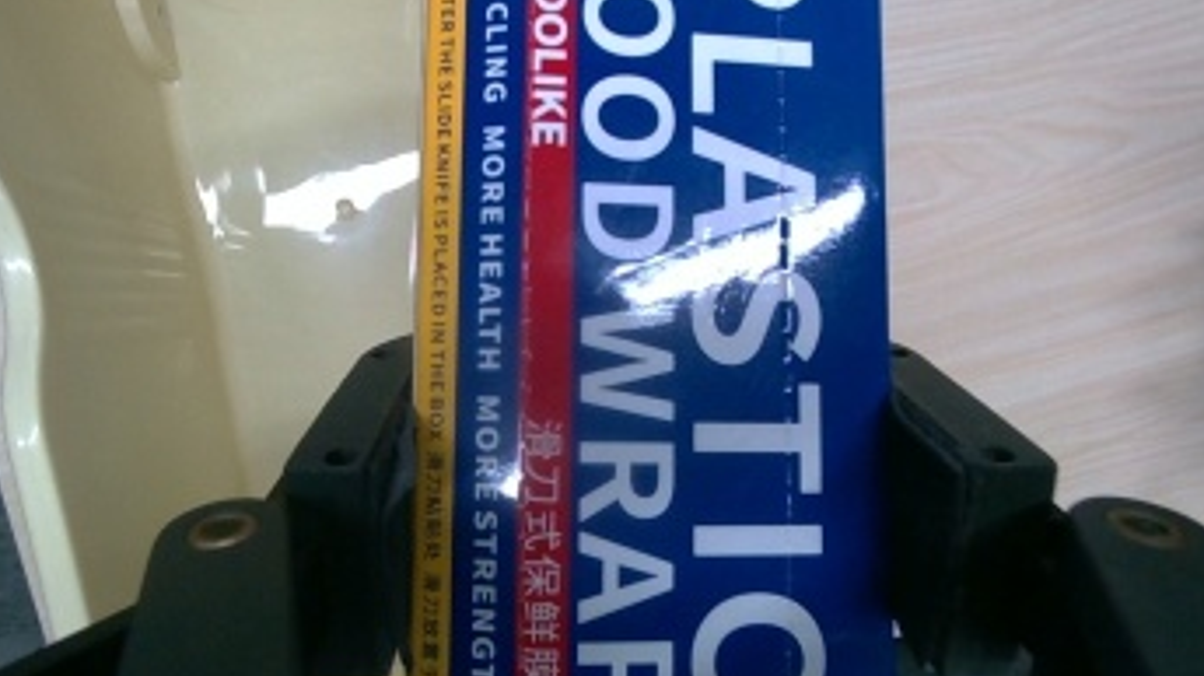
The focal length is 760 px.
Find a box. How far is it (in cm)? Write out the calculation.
Pixel: (652, 387)
Edge pixels: (418, 339), (887, 339)
Size in pixels = 887 - 418 = 469 px
Actual size ~ 5.4 cm
Distance = focal length * actual size / size in pixels = 760 * 5.4 / 469 = 8.8 cm
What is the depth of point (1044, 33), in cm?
41.5
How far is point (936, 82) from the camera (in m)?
0.405
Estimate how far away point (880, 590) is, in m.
0.084
